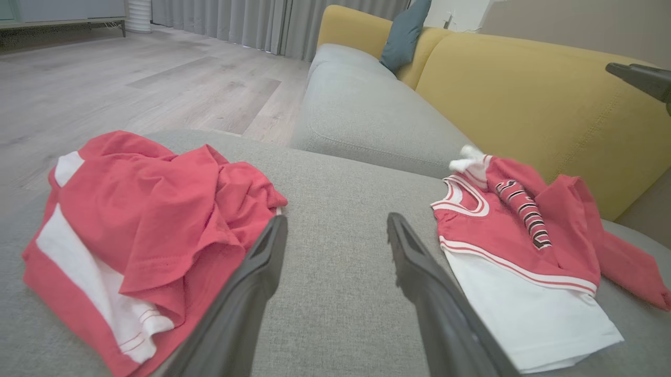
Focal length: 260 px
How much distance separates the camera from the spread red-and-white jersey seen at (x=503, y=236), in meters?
~0.301 m
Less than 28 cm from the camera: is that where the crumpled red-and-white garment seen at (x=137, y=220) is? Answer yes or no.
yes
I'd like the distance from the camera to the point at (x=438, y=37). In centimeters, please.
~143.1 cm
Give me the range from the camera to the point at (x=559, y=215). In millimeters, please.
~300 mm
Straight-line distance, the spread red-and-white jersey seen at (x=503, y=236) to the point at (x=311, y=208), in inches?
~9.1 in
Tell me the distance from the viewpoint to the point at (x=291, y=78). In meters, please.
~2.348 m
